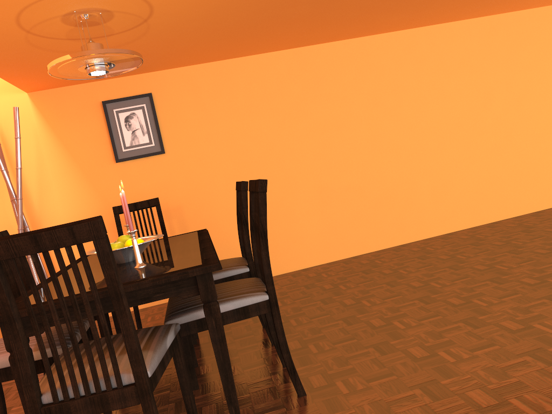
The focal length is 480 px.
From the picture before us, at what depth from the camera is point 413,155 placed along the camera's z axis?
3940mm

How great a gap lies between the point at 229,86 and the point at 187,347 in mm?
2265

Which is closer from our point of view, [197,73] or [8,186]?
[8,186]

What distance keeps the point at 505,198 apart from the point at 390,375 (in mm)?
2908

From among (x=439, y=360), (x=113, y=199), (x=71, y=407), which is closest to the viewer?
(x=71, y=407)

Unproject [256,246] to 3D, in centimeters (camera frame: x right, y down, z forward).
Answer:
(-8, 16, 191)

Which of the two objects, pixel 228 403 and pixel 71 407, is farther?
pixel 228 403

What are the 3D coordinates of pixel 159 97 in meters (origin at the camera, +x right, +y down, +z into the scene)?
(-0.87, -0.82, 3.57)

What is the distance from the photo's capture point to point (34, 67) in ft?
9.39

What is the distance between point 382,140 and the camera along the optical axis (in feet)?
12.8

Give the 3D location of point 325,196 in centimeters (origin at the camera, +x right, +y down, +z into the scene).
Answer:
(40, -8, 383)

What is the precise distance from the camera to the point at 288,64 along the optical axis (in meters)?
3.73

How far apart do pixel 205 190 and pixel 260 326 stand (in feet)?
4.52

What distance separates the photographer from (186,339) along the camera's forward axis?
6.41 ft

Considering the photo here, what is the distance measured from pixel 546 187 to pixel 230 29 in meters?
3.05

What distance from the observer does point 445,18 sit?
377 centimetres

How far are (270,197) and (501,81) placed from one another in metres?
2.21

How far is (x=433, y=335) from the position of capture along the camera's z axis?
2.02 meters

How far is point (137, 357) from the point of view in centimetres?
117

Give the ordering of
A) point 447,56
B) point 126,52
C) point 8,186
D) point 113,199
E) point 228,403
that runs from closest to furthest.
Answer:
point 228,403, point 126,52, point 8,186, point 113,199, point 447,56

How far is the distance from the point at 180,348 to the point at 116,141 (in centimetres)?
234

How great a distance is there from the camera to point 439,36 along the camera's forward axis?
3937 millimetres

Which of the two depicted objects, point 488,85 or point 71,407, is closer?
point 71,407
